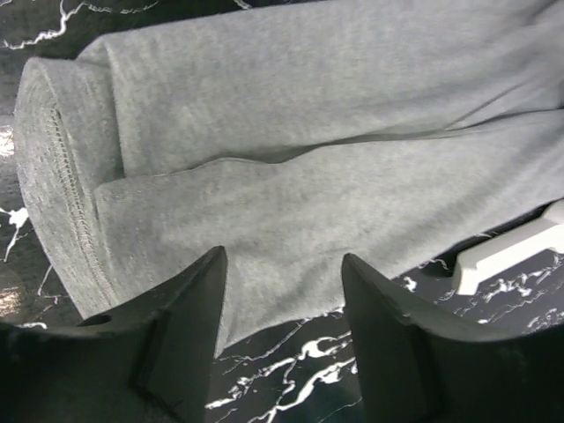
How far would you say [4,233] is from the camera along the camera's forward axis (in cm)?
15.0

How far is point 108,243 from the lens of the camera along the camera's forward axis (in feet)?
0.46

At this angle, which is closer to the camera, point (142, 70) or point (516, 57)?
point (142, 70)

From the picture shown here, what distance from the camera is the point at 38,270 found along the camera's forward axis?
6.35 inches

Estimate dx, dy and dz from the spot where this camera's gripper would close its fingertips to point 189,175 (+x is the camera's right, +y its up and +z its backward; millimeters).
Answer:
(-42, 37, -8)

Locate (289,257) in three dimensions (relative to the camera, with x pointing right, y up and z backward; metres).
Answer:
(0.003, -0.027, -0.223)

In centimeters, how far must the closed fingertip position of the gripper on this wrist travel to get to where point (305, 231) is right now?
7.4

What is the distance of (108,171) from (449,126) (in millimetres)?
229

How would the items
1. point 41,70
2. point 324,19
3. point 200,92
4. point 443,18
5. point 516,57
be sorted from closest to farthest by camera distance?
1. point 41,70
2. point 200,92
3. point 324,19
4. point 443,18
5. point 516,57

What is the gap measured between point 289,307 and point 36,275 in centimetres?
13.9

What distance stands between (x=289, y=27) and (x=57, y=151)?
0.12m

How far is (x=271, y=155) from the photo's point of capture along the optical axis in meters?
0.19

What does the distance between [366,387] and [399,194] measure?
165 mm

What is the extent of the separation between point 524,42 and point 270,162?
242 mm

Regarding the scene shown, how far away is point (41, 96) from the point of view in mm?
133

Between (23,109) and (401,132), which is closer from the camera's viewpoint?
(23,109)

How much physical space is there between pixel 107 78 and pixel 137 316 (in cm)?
10.7

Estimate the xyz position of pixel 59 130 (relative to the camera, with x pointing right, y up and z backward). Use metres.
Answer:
(-0.090, 0.034, -0.137)

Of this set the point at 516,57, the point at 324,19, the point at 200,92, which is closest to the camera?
the point at 200,92

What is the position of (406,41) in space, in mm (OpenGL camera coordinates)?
(76, 108, -213)

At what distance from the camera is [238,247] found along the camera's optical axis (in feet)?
0.68

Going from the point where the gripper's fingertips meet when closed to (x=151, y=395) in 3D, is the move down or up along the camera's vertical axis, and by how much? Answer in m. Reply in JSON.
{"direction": "down", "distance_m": 0.018}

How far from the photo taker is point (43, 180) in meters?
0.15

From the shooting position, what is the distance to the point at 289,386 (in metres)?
0.28

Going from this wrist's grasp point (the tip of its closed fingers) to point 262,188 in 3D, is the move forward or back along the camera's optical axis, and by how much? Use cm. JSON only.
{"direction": "forward", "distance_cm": 3.4}

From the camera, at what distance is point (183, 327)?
0.09 meters

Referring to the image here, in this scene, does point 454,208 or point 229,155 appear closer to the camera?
point 229,155
